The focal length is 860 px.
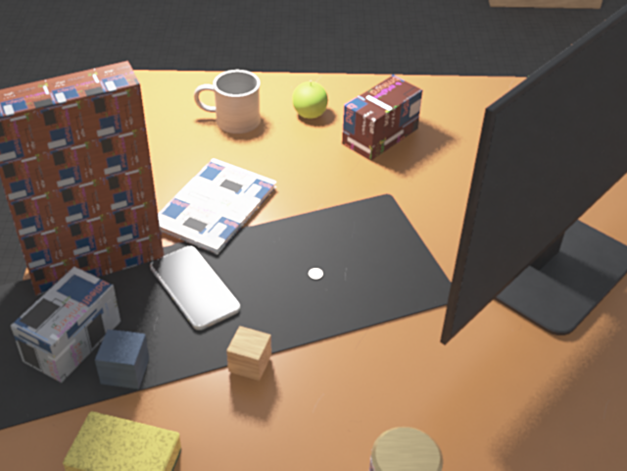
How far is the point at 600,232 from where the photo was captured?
1.281 m

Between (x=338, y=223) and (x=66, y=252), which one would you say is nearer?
(x=66, y=252)

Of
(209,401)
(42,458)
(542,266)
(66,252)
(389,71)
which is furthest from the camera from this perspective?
(389,71)

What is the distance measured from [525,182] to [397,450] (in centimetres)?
32.9

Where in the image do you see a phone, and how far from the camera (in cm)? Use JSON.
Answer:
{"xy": [195, 287], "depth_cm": 117.9}

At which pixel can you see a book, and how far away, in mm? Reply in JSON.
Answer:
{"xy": [215, 205], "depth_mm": 1299}

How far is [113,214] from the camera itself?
3.739 ft

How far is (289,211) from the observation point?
1314 millimetres

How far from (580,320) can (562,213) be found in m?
0.148

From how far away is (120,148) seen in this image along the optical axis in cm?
107.7

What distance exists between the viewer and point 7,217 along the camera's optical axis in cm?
233.0

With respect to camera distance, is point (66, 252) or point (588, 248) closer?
point (66, 252)

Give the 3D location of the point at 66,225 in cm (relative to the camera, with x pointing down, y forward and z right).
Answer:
(-1.3, 111.6, -32.5)

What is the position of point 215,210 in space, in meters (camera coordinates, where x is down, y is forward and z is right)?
(-0.038, 1.291, -0.149)

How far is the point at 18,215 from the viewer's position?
1073 mm

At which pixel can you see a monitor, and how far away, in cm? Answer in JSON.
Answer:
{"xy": [567, 168], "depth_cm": 105.3}

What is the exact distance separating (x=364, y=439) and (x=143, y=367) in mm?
291

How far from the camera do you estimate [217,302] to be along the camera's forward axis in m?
1.160

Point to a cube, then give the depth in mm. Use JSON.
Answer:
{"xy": [249, 353], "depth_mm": 1055}

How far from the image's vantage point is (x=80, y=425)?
40.44 inches

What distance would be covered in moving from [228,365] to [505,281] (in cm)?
36.5
